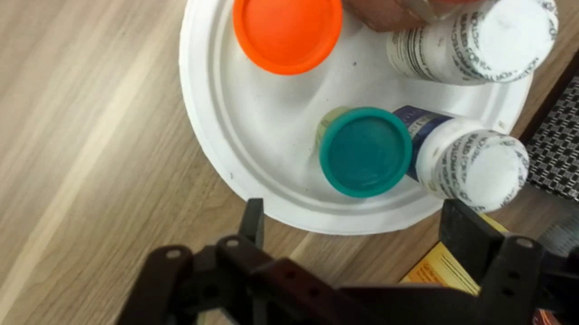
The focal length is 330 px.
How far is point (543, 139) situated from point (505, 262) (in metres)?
0.174

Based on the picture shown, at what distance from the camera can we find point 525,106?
241 millimetres

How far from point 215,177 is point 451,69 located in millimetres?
159

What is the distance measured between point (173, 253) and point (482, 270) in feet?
0.373

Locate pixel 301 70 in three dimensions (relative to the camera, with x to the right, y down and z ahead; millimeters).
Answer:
(5, -46, 160)

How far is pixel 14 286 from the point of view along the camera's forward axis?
242mm

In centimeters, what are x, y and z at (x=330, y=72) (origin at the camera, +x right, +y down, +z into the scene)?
(2.6, -6.0, 21.7)

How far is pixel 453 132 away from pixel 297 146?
100mm

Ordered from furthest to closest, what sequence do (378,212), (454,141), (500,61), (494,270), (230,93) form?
(378,212) → (230,93) → (454,141) → (500,61) → (494,270)

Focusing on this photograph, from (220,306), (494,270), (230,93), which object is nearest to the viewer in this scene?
(494,270)

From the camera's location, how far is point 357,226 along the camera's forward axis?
0.767ft

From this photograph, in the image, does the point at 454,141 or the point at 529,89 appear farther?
the point at 529,89

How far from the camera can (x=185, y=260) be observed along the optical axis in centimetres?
10.4

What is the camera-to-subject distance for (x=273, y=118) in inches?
8.73

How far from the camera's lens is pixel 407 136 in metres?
0.179

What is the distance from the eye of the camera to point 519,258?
103mm

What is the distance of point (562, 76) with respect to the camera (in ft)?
0.770

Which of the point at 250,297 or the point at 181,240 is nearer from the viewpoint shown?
the point at 250,297

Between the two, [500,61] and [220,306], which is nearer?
[220,306]

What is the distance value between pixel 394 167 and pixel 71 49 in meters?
0.202

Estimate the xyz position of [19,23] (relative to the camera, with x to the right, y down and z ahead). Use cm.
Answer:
(-15.6, -8.1, 19.1)

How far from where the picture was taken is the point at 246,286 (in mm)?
98

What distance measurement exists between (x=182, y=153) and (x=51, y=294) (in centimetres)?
15.0
